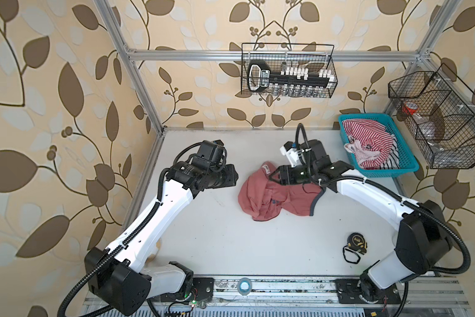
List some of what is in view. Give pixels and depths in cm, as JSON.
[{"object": "red capped plastic bottle", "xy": [432, 131], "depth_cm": 80.3}, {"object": "black tape measure", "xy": [349, 248], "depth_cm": 83.5}, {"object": "round blue button", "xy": [244, 286], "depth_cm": 77.1}, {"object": "black socket set tool", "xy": [288, 81], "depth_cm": 85.5}]
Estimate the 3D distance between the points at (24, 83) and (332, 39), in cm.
96.5
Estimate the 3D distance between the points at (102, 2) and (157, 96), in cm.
41.7
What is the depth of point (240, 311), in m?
0.722
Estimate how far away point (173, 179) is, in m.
0.512
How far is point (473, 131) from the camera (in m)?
0.687
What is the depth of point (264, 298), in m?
0.745
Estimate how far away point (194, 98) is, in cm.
111.2
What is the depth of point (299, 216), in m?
0.920
